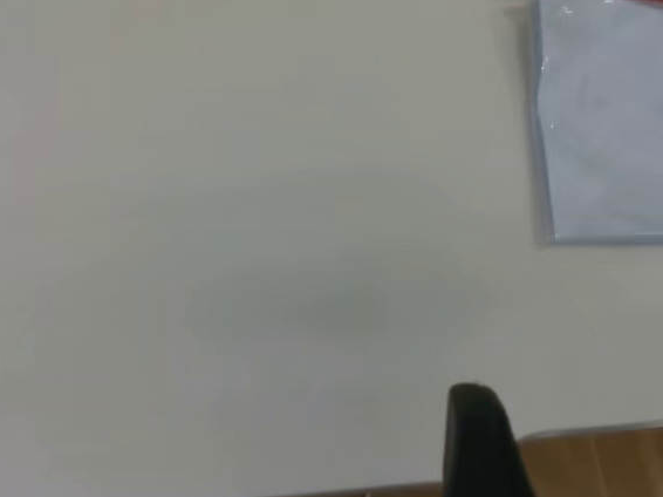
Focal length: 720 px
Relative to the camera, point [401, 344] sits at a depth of 487 mm.
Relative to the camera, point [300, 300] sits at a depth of 504 mm.
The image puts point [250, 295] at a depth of 506 mm.
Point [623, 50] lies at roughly 588 mm from the camera.
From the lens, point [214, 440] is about 463 mm away.
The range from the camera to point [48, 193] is 549 mm.
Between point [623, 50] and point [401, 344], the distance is 311 mm.
